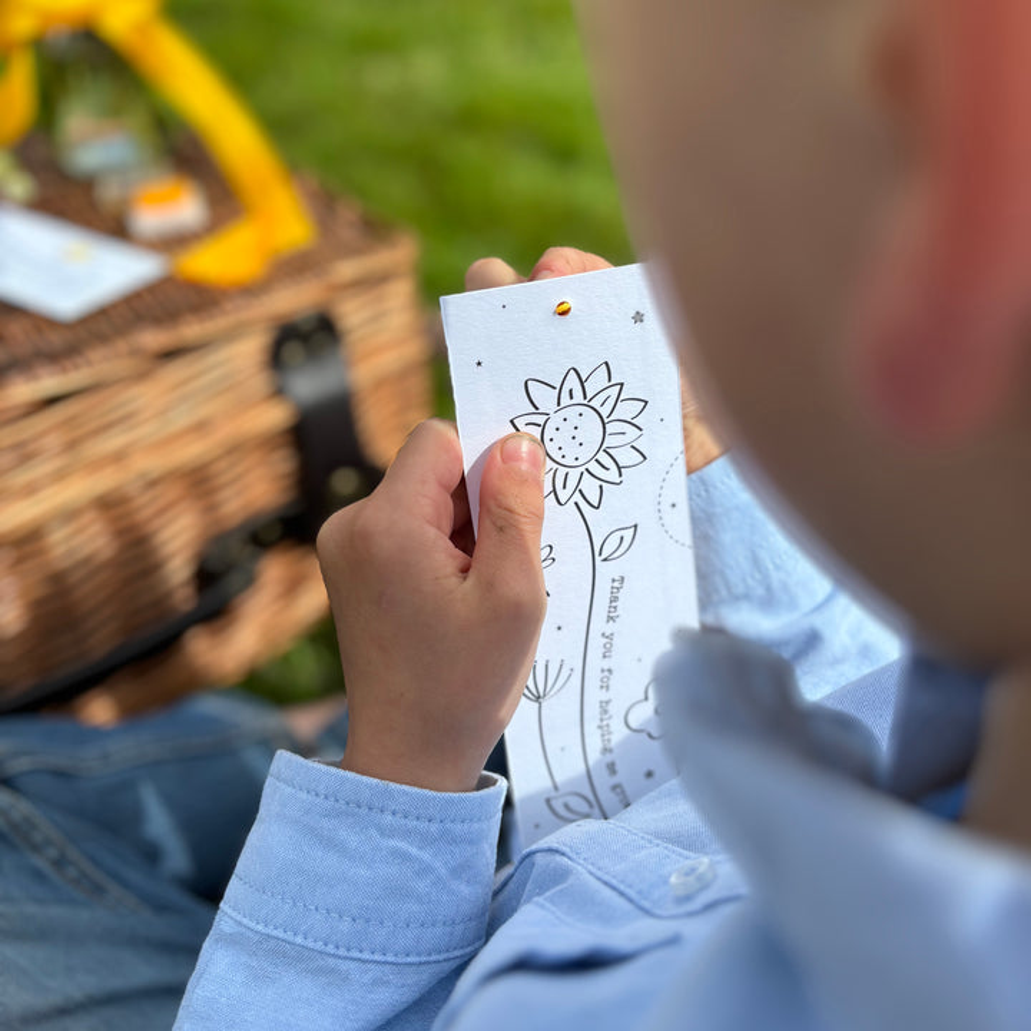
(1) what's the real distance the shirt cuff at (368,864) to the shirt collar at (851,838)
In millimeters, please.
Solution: 157 mm
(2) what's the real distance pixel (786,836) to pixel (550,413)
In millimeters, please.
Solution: 165 mm
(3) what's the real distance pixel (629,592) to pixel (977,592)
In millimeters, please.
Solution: 189 mm
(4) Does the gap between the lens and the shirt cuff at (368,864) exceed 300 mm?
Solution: yes
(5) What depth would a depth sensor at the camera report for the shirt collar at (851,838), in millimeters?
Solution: 333 mm
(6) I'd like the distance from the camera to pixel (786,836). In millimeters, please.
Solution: 339 mm
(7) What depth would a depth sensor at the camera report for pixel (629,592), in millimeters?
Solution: 509 mm
